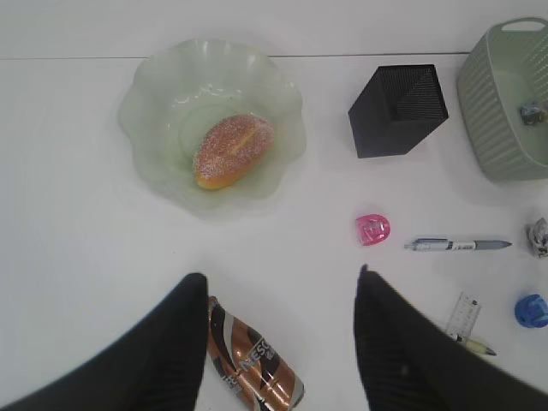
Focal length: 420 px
[INFO] pixel [380, 82] camera distance: 18.9 in
[INFO] pixel [468, 161] → pixel [157, 321] length: 23.1 in
[INFO] farther one between pixel [157, 321] and pixel [306, 58]: pixel [306, 58]
[INFO] pixel [53, 354] depth estimate: 17.4 in
[INFO] depth at pixel [468, 161]: 23.3 in
